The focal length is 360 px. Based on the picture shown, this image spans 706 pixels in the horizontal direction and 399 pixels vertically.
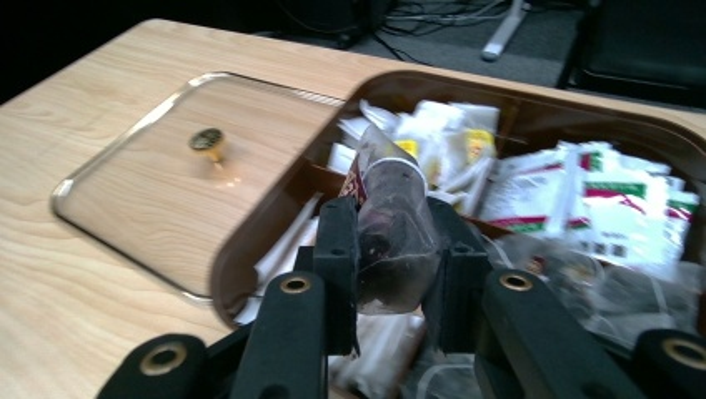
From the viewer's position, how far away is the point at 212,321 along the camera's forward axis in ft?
0.846

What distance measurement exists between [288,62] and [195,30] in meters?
0.201

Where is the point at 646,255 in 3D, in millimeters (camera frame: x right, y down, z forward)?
(172, 32, 208)

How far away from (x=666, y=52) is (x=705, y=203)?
2.424ft

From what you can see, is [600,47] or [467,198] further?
[600,47]

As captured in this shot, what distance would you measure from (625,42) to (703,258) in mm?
792

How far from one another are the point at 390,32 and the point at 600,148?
1.695 metres

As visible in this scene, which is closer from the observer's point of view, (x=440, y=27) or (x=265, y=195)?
(x=265, y=195)

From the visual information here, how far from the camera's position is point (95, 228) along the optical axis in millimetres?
324

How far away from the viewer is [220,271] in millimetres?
216

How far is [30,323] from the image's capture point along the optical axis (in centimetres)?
27.2

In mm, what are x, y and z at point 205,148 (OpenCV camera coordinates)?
(-136, -48, 336)

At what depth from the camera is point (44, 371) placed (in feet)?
0.813

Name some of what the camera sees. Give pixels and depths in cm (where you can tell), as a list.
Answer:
- clear sachet [387, 188]
- box [275, 206]: 25.0 cm

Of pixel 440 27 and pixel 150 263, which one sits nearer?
pixel 150 263

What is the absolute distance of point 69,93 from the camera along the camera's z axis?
0.478m

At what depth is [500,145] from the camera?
1.022 ft

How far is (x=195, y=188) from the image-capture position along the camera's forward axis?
0.343 metres
